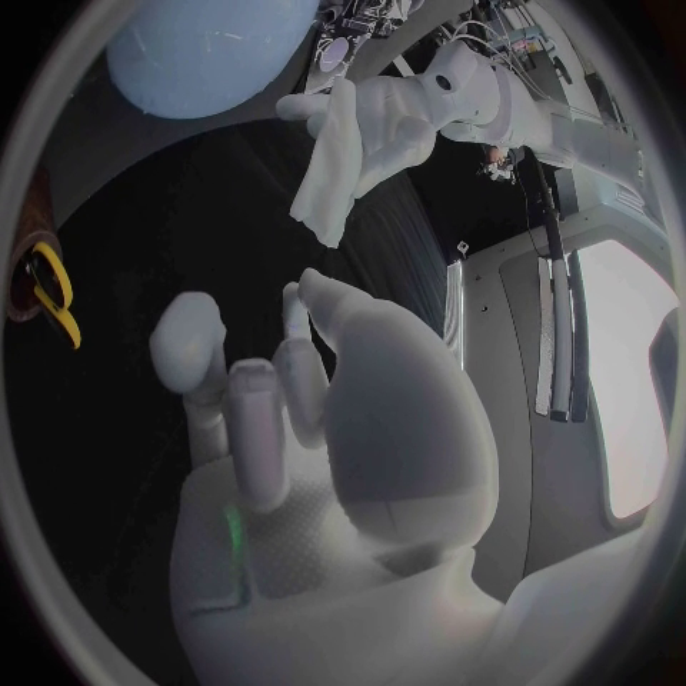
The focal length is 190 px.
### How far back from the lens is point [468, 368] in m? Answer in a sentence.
Point [468, 368] sits 1.42 metres from the camera.

